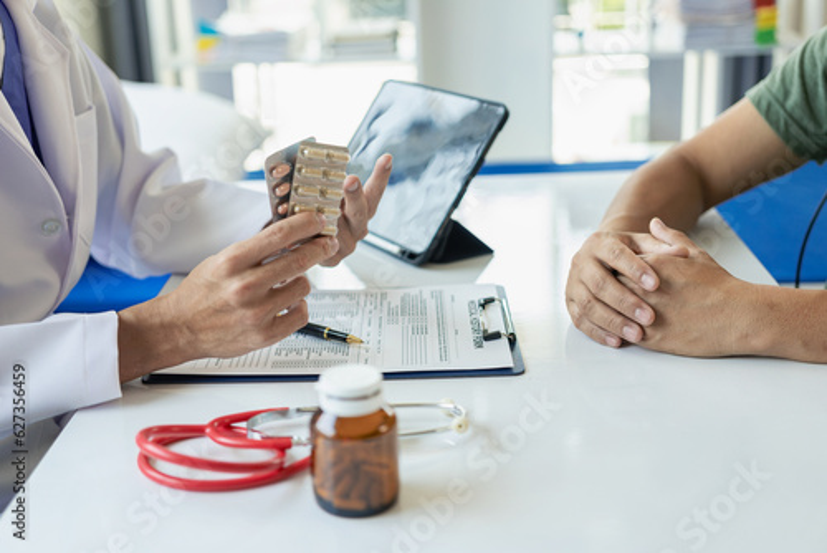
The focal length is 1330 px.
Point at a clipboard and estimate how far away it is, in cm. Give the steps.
Location: (285, 351)
Edges: (143, 378), (513, 325)
Apparent span = √((513 − 143)² + (378 − 325)²) = 374 px
Physical span ≈ 30.4 cm
Distance = focal length × physical span ÷ apparent span = 1330 × 30.4 ÷ 374 = 108.1 cm
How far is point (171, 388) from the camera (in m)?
1.021
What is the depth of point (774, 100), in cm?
136.3
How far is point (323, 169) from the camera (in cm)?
97.8
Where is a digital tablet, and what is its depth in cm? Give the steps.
Location: (424, 164)
Edges: (406, 260), (435, 88)
Apparent span = √((435 − 406)² + (260 − 88)²) = 174 px
Physical span ≈ 17.1 cm
Distance = focal length × physical span ÷ apparent span = 1330 × 17.1 ÷ 174 = 130.7 cm
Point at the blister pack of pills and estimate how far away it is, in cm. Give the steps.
Location: (308, 181)
Edges: (295, 144), (329, 235)
Apparent span = √((329 − 295)² + (235 − 144)²) = 97 px
Physical span ≈ 7.2 cm
Distance = focal length × physical span ÷ apparent span = 1330 × 7.2 ÷ 97 = 98.7 cm
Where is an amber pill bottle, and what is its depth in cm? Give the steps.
Location: (354, 444)
Edges: (349, 365), (358, 515)
Apparent span = √((358 − 349)² + (515 − 365)²) = 150 px
Physical span ≈ 9.5 cm
Distance = focal length × physical span ÷ apparent span = 1330 × 9.5 ÷ 150 = 84.2 cm
